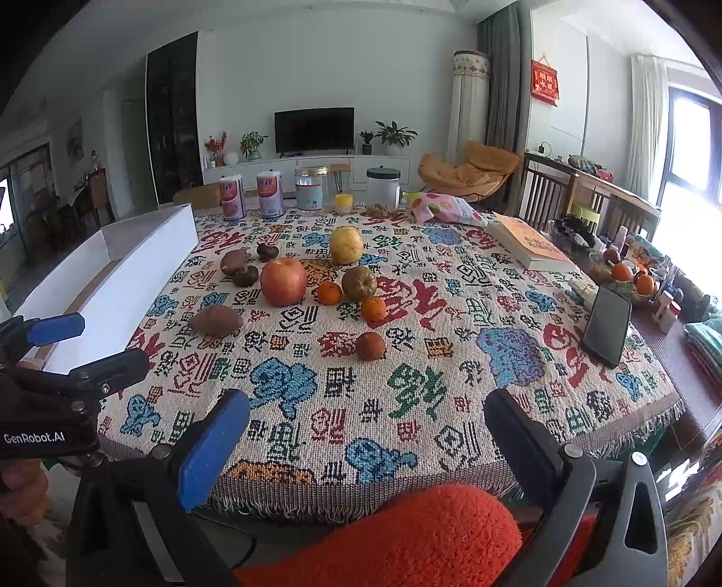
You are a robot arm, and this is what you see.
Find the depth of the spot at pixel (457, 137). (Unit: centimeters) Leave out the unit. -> 234.6
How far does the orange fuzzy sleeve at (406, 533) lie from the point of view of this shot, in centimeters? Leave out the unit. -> 12.8
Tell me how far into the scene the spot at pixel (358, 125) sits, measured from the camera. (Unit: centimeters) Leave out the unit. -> 248.1
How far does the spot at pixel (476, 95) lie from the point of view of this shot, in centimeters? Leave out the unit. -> 198.1
